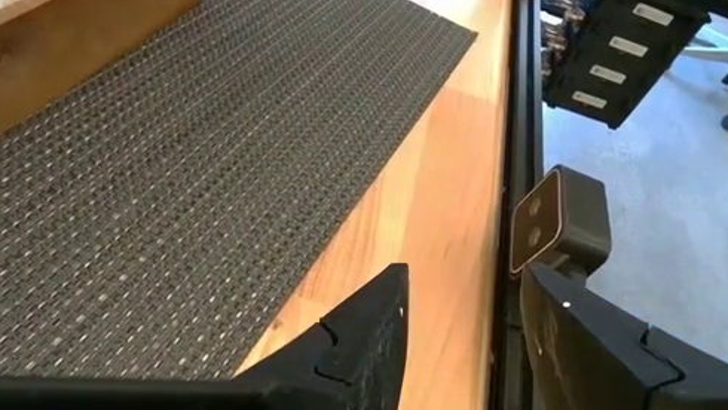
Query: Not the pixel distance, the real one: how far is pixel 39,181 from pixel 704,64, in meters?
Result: About 3.100 meters.
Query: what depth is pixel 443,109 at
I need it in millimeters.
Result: About 324 millimeters.
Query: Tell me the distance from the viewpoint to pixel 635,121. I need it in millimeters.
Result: About 1935 millimeters.
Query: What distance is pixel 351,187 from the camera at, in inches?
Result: About 10.4 inches.
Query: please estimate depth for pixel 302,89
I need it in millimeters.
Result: About 301 millimeters.
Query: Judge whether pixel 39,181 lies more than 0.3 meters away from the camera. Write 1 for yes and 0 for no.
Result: 0
